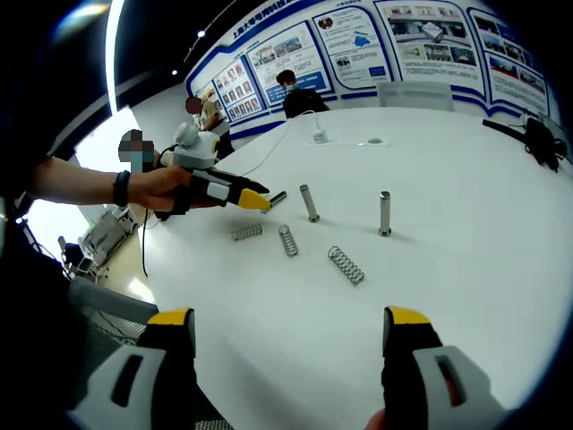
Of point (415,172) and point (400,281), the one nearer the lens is point (400,281).
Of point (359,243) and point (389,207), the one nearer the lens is point (389,207).
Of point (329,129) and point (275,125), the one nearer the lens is point (329,129).
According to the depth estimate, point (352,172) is 35 centimetres from the camera.
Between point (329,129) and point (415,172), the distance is 45 centimetres.
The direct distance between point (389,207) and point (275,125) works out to 304 centimetres.
